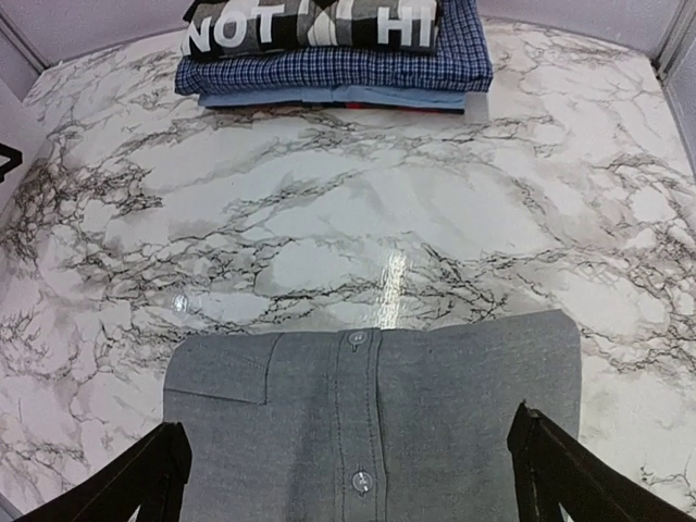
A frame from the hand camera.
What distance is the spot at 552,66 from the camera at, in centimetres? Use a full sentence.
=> The camera is separated from the spot at 552,66 by 34.4 cm.
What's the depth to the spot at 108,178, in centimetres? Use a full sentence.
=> Relative to the camera, the spot at 108,178 sits at a depth of 38.2 cm.
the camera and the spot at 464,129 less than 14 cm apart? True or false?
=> False
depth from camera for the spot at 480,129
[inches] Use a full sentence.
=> The z-distance from the camera to the spot at 480,129 is 12.7 in.
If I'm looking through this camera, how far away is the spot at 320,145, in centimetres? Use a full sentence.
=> The distance from the camera to the spot at 320,145 is 34.3 cm.
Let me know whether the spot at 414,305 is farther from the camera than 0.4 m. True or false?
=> False
